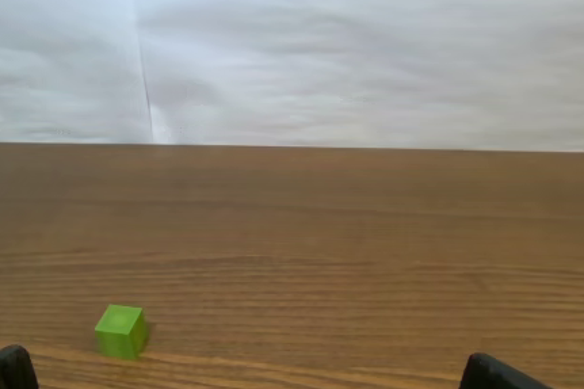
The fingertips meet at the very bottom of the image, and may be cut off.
Q1. I need to center on the small green cube. Shift left or right?
A1. Left

Q2. What is the projected distance from the fingertips to the small green cube along the approach direction?
A2. 0.172 m

